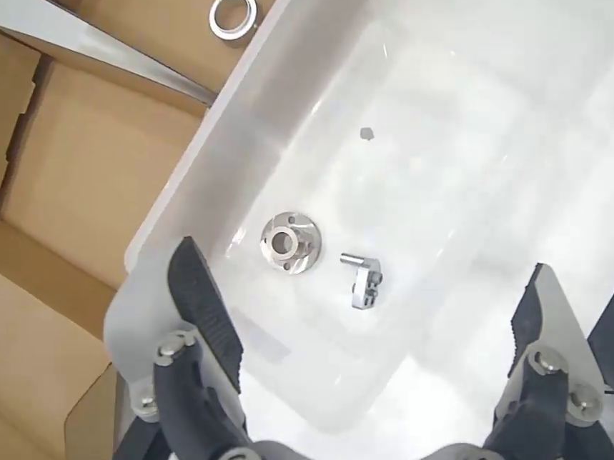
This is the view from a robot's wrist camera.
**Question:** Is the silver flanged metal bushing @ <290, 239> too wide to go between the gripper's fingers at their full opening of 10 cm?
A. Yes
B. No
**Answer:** B. No

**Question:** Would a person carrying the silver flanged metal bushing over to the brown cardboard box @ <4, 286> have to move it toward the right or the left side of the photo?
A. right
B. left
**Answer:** B. left

